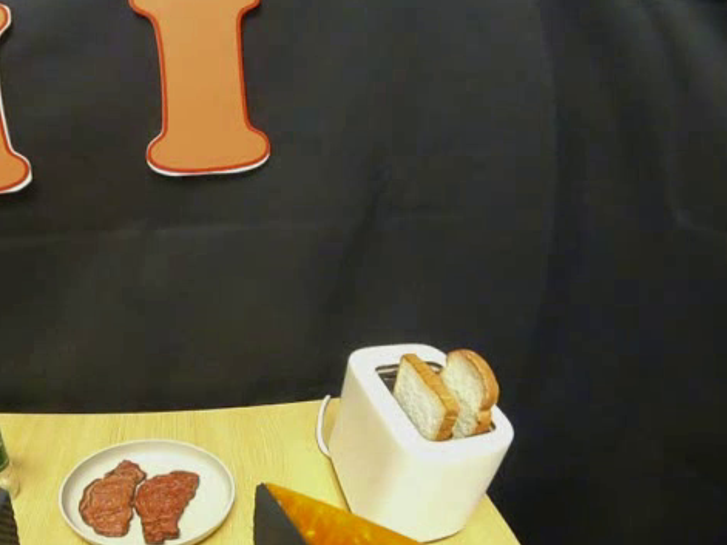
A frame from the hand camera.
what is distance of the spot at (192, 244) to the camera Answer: 614 mm
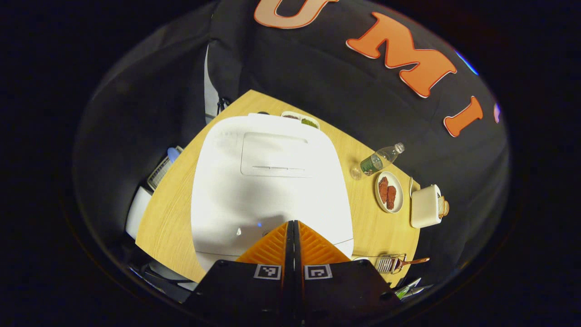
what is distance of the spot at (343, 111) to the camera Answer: 536 mm
